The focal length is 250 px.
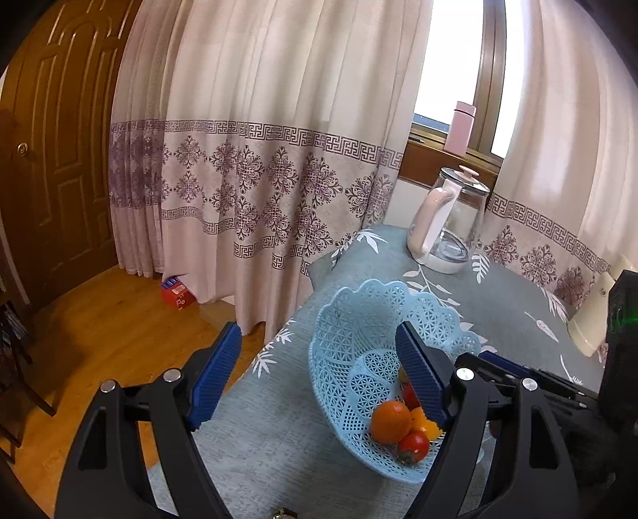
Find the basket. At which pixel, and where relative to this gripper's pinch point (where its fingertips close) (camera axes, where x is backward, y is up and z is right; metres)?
[359,290], offset (-0.127, 0.004, 0.046)

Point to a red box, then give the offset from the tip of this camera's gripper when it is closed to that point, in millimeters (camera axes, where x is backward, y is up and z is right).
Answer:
(176, 294), offset (-981, -133, -725)

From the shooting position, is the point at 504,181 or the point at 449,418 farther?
the point at 504,181

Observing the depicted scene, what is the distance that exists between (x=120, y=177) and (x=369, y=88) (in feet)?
4.015

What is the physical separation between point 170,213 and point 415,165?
40.23 inches

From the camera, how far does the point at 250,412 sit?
7.14 inches

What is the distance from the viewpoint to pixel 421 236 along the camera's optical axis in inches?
15.89

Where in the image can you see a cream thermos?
(594,319)

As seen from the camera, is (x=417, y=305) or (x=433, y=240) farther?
(x=433, y=240)

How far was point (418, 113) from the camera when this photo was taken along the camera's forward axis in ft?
2.210

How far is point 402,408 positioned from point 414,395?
37 mm

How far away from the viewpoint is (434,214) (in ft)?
1.225

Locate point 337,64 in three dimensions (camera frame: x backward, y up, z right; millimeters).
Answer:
(-512, 542, 57)

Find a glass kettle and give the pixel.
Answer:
[447, 224]

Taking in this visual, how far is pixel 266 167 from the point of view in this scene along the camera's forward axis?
70.9cm

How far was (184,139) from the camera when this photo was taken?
0.846 meters

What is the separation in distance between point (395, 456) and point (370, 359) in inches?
4.49

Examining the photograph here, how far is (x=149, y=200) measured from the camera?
103.9 centimetres

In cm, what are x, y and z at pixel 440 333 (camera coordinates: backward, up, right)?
(-26.6, -8.9, 15.3)

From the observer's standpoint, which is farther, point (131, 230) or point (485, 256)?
point (131, 230)

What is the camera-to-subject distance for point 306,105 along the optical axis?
22.50 inches
